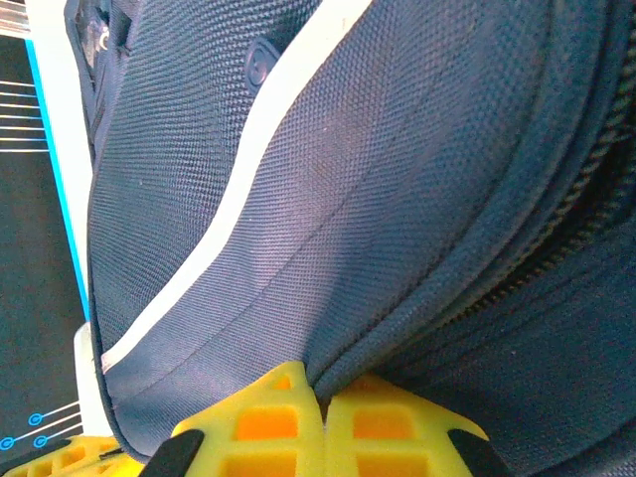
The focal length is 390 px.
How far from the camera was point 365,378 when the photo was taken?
0.083 meters

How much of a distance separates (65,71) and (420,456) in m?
0.615

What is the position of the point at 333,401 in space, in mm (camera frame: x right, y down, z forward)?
(3, 31, 73)

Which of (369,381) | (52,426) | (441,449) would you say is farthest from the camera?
(52,426)

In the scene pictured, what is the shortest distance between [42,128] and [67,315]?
0.312m

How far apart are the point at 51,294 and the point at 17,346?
3.42 inches

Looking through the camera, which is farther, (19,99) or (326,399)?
(19,99)

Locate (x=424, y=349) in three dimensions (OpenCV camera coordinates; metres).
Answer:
(0.021, 0.022, 0.076)

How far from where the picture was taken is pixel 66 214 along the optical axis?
0.640m

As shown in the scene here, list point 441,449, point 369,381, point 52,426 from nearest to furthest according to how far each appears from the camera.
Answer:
point 441,449 → point 369,381 → point 52,426

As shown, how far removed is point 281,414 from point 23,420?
0.725m

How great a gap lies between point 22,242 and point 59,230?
54 mm

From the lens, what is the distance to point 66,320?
0.638m

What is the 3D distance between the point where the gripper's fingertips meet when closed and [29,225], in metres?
0.698

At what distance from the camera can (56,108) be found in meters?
0.554

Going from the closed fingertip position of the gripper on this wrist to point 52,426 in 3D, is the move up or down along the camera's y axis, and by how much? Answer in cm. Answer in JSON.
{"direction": "down", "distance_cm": 26.6}

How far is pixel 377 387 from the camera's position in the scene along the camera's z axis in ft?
0.259

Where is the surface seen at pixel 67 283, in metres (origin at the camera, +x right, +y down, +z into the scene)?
(-0.422, 0.077, 0.644)

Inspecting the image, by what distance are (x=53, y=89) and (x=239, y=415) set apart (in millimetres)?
653

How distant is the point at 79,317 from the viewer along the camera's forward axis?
652mm

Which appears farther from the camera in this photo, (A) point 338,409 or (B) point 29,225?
(B) point 29,225

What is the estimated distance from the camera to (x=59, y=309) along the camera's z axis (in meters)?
0.633

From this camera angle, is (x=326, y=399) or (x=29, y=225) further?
(x=29, y=225)

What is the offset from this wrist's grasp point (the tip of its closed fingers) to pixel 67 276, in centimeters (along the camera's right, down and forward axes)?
(-42.4, 3.0, 55.1)

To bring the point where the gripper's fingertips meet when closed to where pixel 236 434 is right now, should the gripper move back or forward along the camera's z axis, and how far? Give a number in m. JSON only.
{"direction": "back", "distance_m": 0.029}

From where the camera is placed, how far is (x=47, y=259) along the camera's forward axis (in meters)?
0.626

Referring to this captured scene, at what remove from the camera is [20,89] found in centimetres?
61.8
